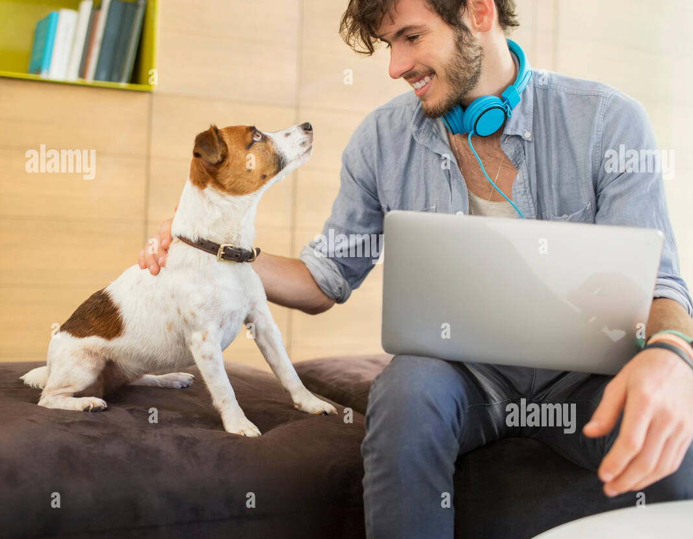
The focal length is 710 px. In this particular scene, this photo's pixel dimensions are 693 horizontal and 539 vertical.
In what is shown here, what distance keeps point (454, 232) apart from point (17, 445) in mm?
779

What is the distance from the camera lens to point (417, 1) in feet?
5.28

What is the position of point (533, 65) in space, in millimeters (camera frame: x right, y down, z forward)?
(1068, -1164, 4056)

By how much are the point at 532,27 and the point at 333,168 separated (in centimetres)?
150

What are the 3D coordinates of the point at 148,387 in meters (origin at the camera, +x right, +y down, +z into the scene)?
(-0.46, 0.27, 1.63)

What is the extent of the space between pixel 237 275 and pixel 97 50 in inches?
78.6

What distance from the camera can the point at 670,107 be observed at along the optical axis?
182 inches

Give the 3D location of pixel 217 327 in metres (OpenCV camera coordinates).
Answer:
(-0.26, 0.12, 1.45)

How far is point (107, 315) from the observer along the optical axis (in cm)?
149

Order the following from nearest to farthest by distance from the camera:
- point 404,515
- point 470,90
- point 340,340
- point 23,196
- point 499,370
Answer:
point 404,515, point 499,370, point 470,90, point 23,196, point 340,340

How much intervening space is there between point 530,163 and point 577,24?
313 centimetres

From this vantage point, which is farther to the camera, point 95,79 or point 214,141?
point 95,79

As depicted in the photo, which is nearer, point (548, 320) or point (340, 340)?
point (548, 320)

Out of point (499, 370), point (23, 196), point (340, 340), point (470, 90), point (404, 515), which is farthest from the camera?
point (340, 340)

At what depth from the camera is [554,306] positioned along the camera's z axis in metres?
1.05

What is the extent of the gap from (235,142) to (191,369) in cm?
69

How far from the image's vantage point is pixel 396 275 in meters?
1.10

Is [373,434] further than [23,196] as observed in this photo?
No

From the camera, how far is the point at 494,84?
5.25ft

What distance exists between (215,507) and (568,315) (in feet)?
2.10

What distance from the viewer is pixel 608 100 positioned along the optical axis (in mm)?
1490

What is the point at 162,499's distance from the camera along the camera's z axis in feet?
3.73

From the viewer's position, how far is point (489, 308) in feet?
3.51
